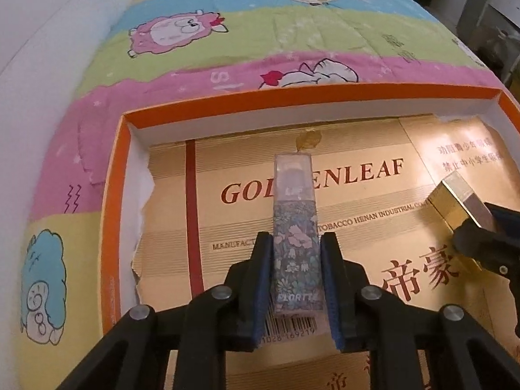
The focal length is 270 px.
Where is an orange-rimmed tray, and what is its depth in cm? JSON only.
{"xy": [311, 97], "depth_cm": 16.0}
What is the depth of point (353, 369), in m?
0.096
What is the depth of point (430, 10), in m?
1.732
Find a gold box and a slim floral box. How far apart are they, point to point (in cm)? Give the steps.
Gold box: at (457, 198), depth ~ 13.2 cm
Slim floral box: at (294, 229), depth ~ 11.3 cm
Gap across the image ~ 9.0 cm
Depth gap = 13.2 - 11.3 = 1.9 cm
Straight-line distance = sqrt(gap across the image**2 + depth gap**2) = sqrt(9.0**2 + 1.9**2) = 9.2 cm
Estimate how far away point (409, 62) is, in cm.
24.7
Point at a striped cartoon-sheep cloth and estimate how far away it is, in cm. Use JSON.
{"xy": [284, 39], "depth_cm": 24.6}
